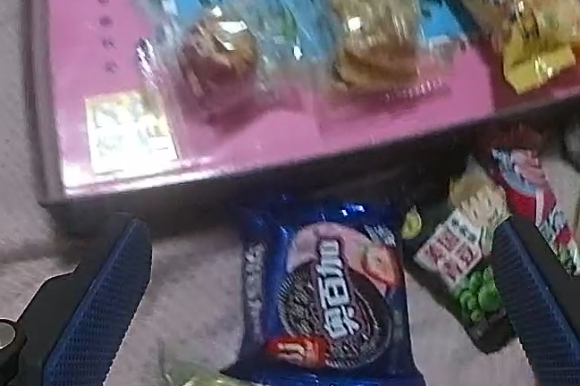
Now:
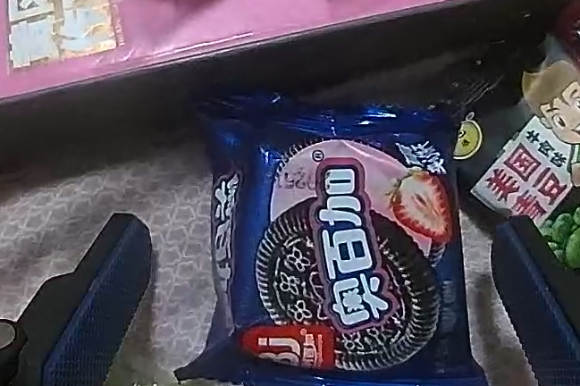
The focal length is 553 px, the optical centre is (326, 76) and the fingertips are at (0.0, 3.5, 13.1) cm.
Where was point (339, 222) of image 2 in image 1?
[329, 274]
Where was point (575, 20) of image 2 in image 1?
[490, 142]
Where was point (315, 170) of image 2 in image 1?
[314, 241]
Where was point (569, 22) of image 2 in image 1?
[486, 144]
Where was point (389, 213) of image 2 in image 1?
[359, 269]
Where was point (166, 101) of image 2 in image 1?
[213, 197]
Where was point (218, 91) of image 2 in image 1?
[249, 192]
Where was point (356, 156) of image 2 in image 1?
[339, 233]
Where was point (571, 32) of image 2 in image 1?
[487, 151]
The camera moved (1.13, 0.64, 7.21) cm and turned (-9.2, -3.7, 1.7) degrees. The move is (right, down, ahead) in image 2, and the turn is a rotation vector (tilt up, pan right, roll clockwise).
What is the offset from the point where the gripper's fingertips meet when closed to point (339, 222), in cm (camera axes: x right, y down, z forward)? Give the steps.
Same point in image 1: (329, 274)
Lens distortion: too large to triangulate
Depth: about 11.2 cm
Right of the camera = (x - centre x) * depth / focal length = (339 - 326) * 11.2 / 553 = 0.3 cm
Down from the camera = (y - centre y) * depth / focal length = (222 - 76) * 11.2 / 553 = 3.0 cm
Offset = (right, down, depth) - fingertips = (0.3, 3.0, 11.2) - (0.0, 3.5, 13.1) = (0.3, -0.5, -1.9) cm
If I closed now, would that point be between the fingertips? yes
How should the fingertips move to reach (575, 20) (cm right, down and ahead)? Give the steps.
Same point in image 1: (490, 142)
Lens distortion: too large to triangulate
Depth: about 14.8 cm
Right of the camera: about 7.2 cm
Down from the camera: about -1.6 cm
Offset = (right, down, depth) - fingertips = (7.2, -1.6, 14.8) - (0.0, 3.5, 13.1) = (7.2, -5.1, 1.7) cm
If I closed now, would that point be between the fingertips? no
